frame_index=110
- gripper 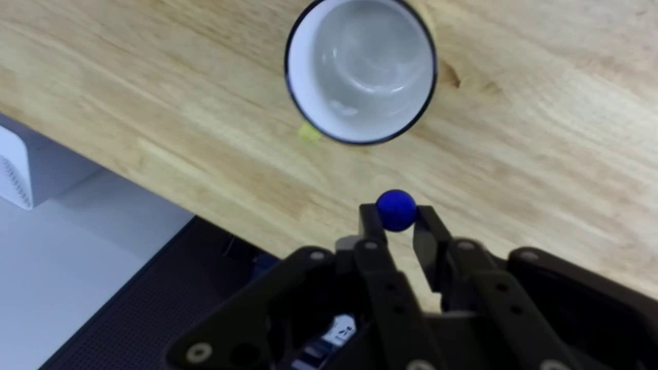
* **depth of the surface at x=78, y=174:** 115.9cm
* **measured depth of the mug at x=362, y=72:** 31.4cm
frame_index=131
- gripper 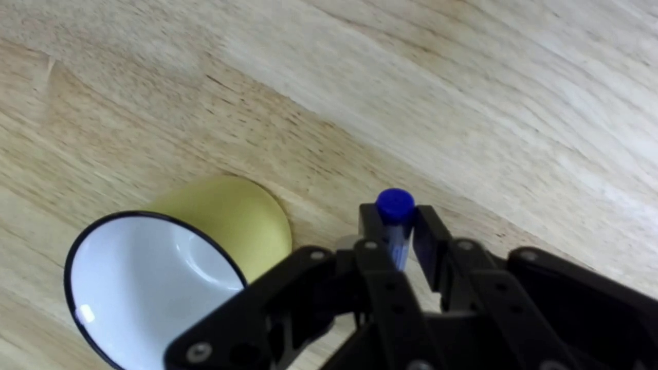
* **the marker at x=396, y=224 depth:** 16.5cm
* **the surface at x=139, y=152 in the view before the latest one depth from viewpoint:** 44.9cm
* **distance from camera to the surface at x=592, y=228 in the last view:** 21.6cm
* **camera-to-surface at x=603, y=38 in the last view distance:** 18.8cm
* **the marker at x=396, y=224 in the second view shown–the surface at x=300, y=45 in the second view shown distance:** 11.7cm
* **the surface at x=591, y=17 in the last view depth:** 18.6cm
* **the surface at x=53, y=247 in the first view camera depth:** 105.2cm
